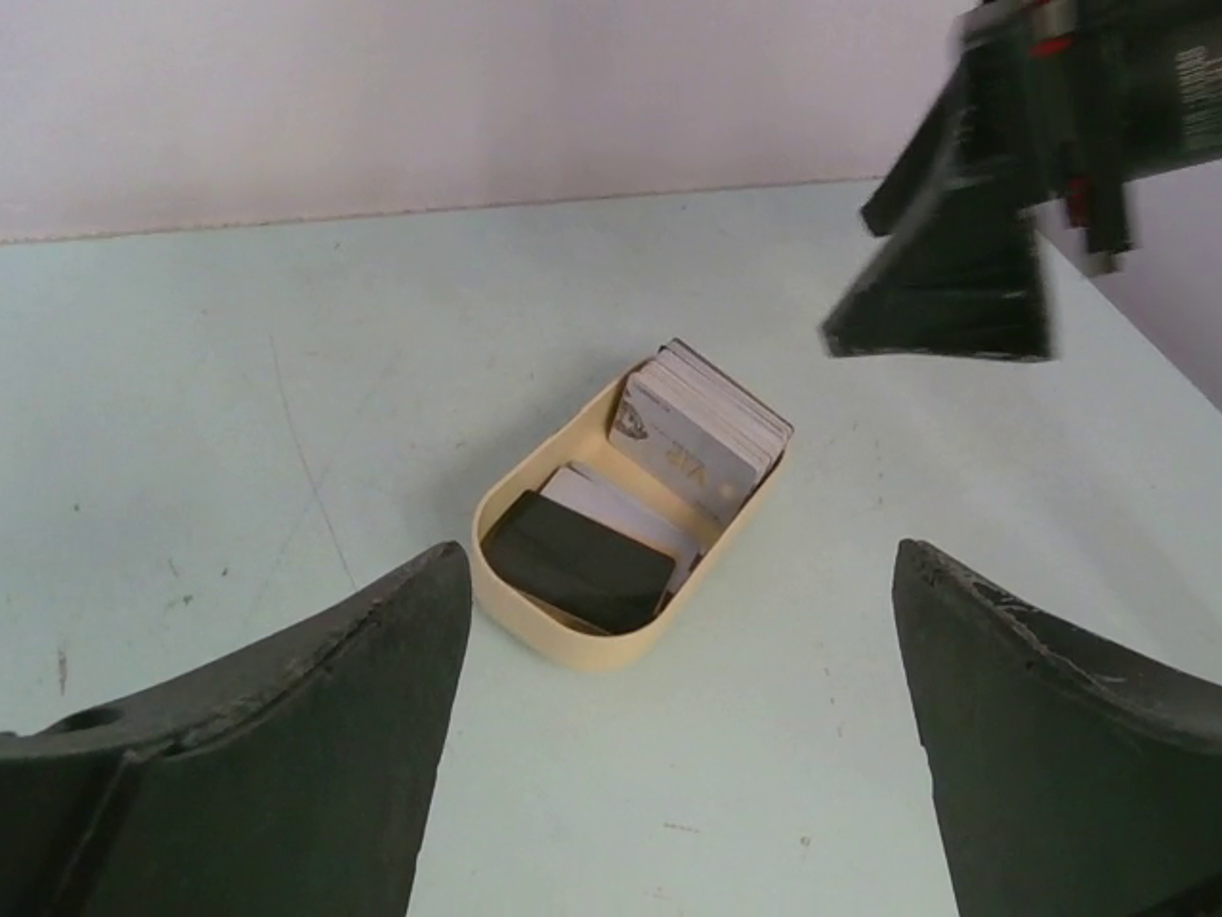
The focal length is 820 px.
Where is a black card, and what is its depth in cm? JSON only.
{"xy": [552, 553], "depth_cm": 40.3}
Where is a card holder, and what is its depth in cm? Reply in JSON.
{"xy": [592, 650], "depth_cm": 36.8}
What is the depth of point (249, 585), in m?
0.37
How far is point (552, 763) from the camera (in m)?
0.36
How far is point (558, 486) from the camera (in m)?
0.43
